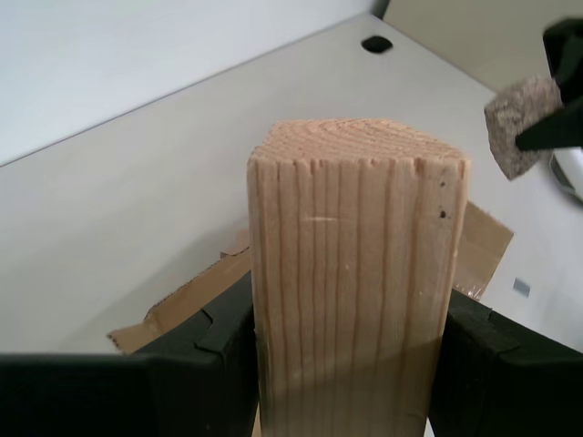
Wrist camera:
**Question:** Is point (x=484, y=40) more remote from the camera than point (x=481, y=148)? (Y/N)
**Answer:** Y

**Question:** how far between point (x=400, y=103) and point (x=481, y=148)
Use millimetres. No need to be exact.
**Answer:** 180 mm

**Question:** Please tell me whether point (x=18, y=116) or point (x=370, y=332) is farther from the camera.
**Answer:** point (x=18, y=116)

**Question:** How much further from the camera does point (x=396, y=36) appear to be than point (x=304, y=325) in millimetres? No need to be exact.
**Answer:** 803 mm

**Question:** Find the depth of point (x=400, y=103). Use millimetres. No need to be exact.
**Answer:** 714 mm

